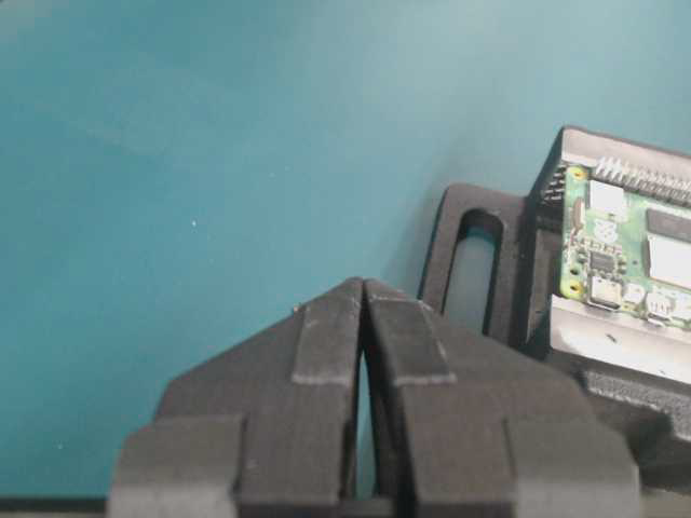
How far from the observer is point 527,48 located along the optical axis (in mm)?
331

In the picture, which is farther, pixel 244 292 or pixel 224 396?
pixel 244 292

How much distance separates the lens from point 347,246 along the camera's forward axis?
25.0 centimetres

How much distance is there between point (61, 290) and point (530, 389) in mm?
183

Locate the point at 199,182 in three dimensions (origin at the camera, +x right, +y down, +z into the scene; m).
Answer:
(-0.050, -0.027, 0.259)

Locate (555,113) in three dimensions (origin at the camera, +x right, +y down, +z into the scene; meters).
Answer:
(0.099, -0.063, 0.305)

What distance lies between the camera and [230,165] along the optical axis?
0.871 feet

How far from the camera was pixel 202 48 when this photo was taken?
0.307m

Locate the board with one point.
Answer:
[631, 254]

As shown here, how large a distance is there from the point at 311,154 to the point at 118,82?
0.089 meters

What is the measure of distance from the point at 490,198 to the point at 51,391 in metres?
0.167

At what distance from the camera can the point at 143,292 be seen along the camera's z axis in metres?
0.229

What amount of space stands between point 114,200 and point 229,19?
11.9 centimetres

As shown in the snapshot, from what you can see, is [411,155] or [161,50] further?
[161,50]

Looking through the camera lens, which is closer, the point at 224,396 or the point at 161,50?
the point at 224,396

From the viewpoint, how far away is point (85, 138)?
0.875 ft

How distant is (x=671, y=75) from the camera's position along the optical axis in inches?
13.09

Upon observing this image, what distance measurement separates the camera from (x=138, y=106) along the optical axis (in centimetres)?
28.1
